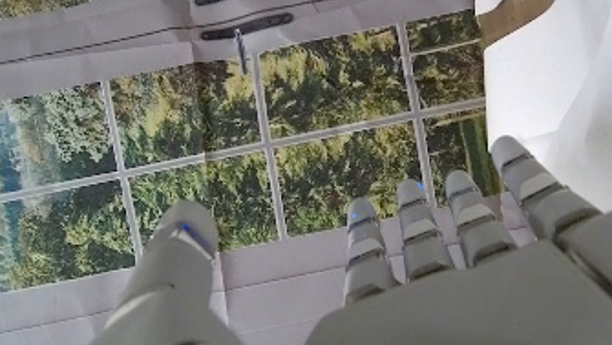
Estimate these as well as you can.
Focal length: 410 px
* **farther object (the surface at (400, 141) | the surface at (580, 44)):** the surface at (400, 141)
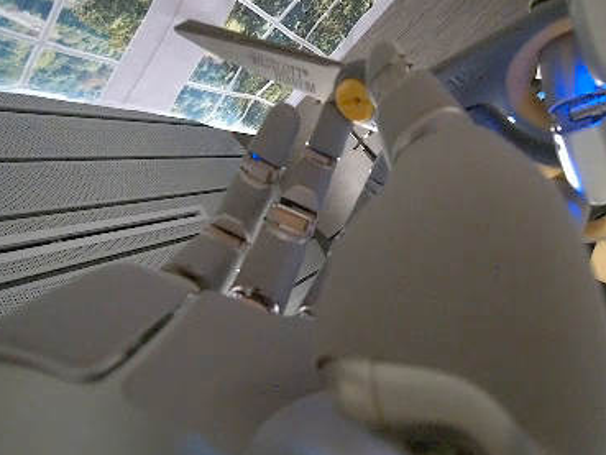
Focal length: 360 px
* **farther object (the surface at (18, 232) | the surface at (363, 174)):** the surface at (363, 174)
